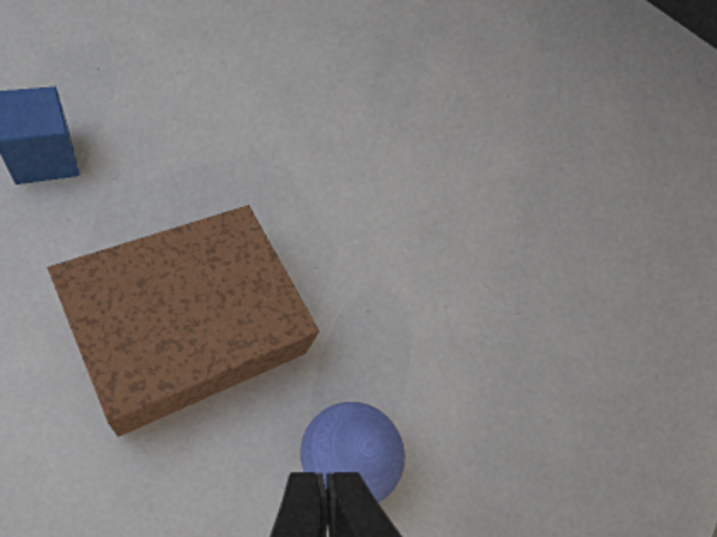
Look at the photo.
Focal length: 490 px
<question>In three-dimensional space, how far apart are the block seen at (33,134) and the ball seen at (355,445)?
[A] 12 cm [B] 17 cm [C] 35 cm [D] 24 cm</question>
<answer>D</answer>
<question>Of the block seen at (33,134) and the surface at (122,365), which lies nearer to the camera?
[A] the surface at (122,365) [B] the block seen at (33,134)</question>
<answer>A</answer>
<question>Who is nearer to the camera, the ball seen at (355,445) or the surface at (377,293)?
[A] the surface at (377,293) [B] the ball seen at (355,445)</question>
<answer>B</answer>
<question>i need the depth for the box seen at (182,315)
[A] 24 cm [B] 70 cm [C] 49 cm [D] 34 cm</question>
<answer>A</answer>
